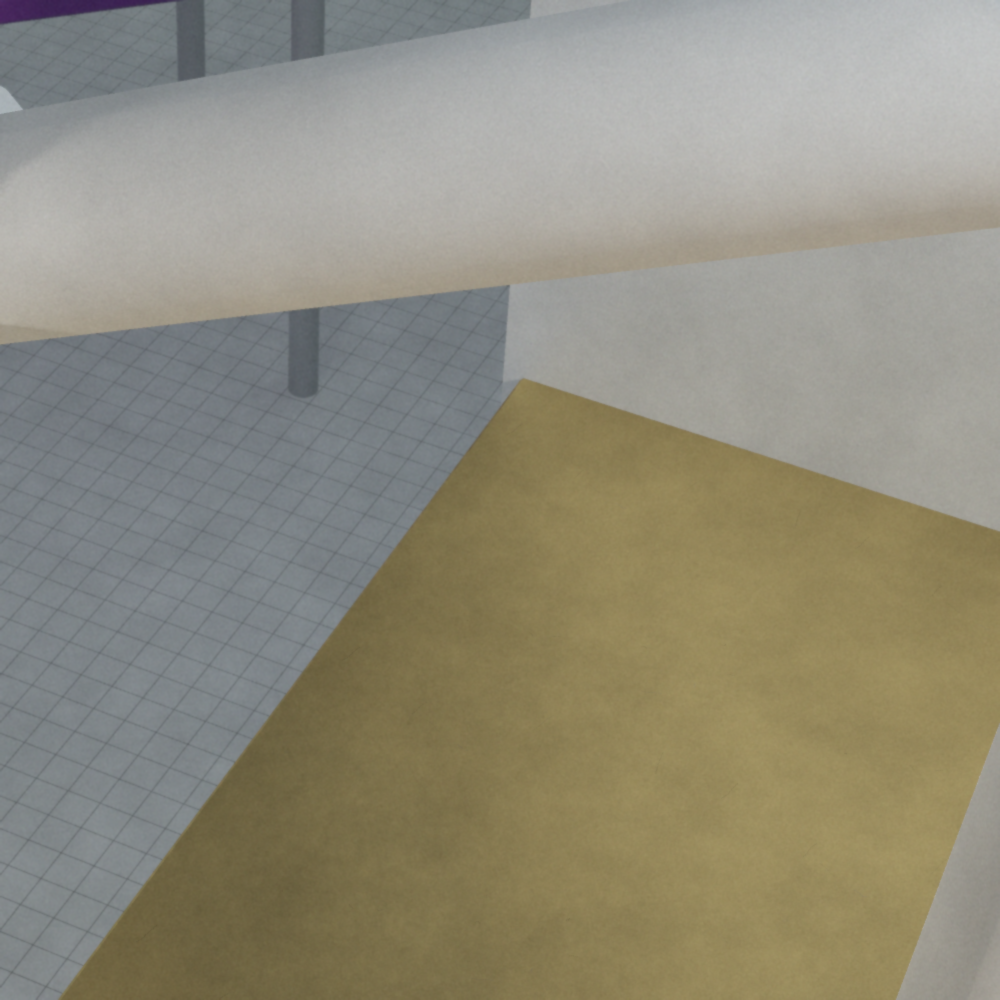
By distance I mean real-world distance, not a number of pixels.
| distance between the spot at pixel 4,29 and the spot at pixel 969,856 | 2.39 m |
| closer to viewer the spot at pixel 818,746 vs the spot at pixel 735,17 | the spot at pixel 735,17 |
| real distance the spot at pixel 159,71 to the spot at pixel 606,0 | 1.65 m |
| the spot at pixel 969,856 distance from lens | 0.68 m |
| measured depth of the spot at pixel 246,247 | 0.65 m |
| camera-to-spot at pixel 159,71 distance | 2.85 m |
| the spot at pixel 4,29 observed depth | 2.89 m |
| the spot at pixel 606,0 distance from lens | 1.27 m |
